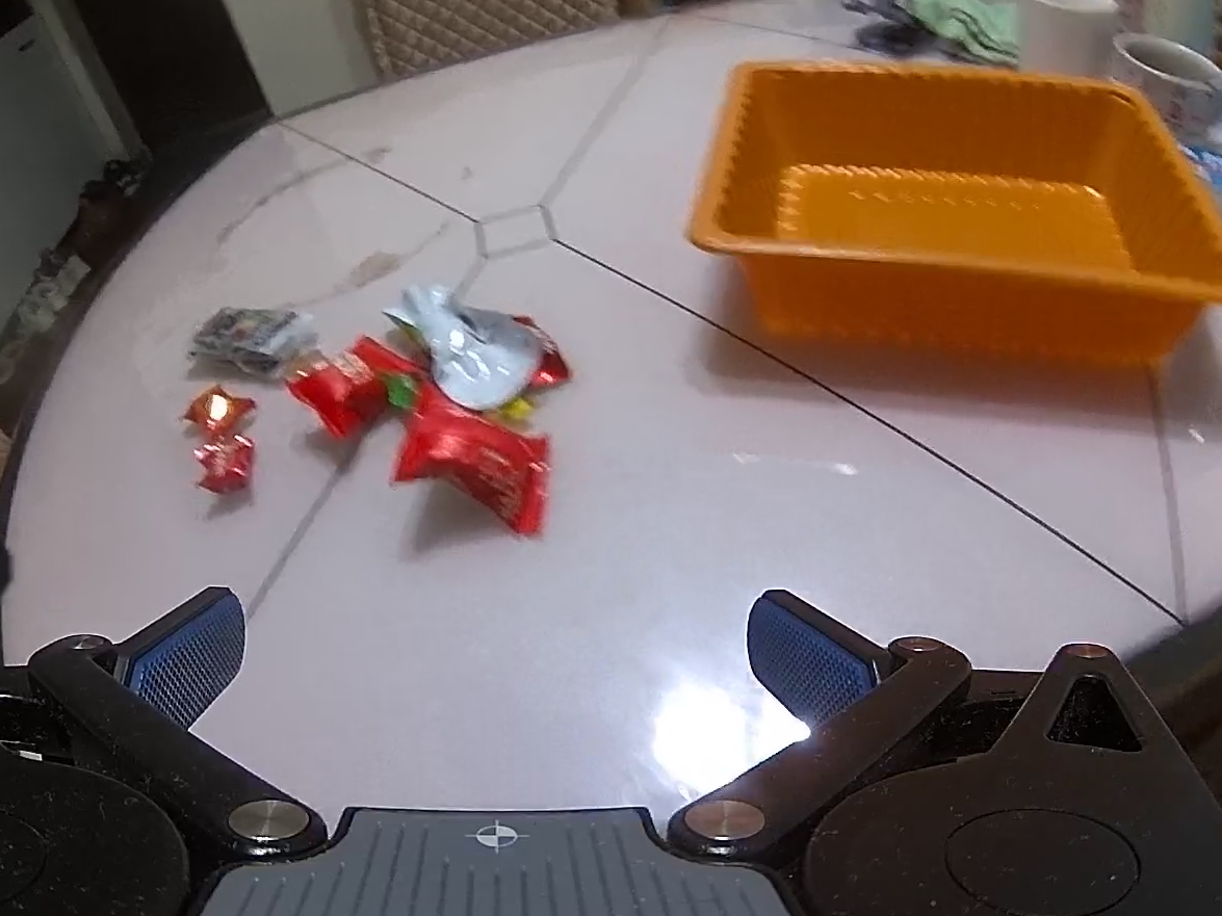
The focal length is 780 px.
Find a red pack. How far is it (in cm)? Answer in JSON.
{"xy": [477, 466], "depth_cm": 31.1}
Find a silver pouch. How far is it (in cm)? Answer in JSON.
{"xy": [477, 350], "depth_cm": 37.6}
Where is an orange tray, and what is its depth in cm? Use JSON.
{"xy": [717, 209], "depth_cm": 33.2}
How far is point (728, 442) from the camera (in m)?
0.327
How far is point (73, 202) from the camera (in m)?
2.650
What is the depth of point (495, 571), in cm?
31.3
